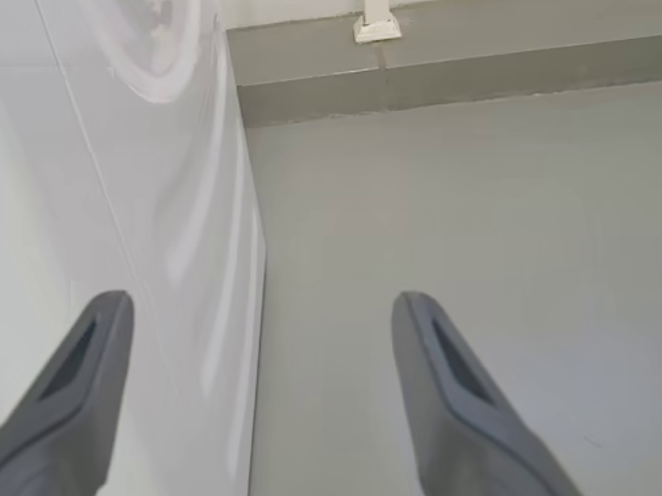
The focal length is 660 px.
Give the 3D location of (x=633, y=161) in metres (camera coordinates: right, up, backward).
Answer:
(0.366, 0.107, -0.846)

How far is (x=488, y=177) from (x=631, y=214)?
0.166 meters

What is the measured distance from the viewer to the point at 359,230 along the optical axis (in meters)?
0.783

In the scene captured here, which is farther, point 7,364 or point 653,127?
point 653,127

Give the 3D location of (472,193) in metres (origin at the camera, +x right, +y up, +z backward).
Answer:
(0.170, 0.067, -0.822)

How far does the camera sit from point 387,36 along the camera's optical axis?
3.231 ft

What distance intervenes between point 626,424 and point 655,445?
2.5cm

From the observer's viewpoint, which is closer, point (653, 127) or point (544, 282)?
point (544, 282)

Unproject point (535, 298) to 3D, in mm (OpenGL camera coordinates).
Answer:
(196, -49, -671)

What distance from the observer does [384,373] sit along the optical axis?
611 millimetres

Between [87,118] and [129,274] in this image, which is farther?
[129,274]

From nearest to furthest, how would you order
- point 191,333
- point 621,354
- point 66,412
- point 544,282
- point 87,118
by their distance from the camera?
1. point 66,412
2. point 87,118
3. point 191,333
4. point 621,354
5. point 544,282

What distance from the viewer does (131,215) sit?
0.284 m

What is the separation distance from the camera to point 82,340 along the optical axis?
3.54 inches

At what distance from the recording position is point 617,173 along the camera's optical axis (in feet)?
2.708

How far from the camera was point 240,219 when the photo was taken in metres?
0.574

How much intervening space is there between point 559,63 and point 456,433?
994 mm

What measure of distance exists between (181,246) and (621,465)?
0.371 m

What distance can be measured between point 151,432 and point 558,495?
249 mm

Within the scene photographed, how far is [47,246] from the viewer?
210mm

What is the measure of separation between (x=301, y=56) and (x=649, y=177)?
0.491 m

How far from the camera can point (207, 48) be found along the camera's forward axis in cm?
49.2

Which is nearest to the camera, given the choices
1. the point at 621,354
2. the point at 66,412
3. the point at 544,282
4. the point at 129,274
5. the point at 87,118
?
the point at 66,412
